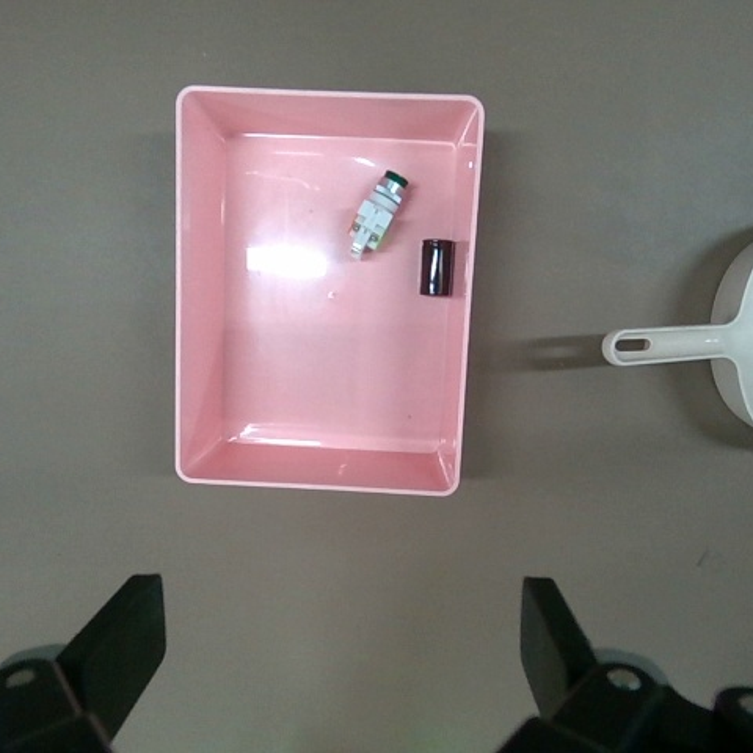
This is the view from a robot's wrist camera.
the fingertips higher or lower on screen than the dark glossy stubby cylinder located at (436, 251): Lower
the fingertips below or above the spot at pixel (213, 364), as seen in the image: Below
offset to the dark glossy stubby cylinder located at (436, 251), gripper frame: Right: 61 mm / up: 148 mm / forward: 412 mm
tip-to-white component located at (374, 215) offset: Right: 3 mm / up: 179 mm / forward: 403 mm
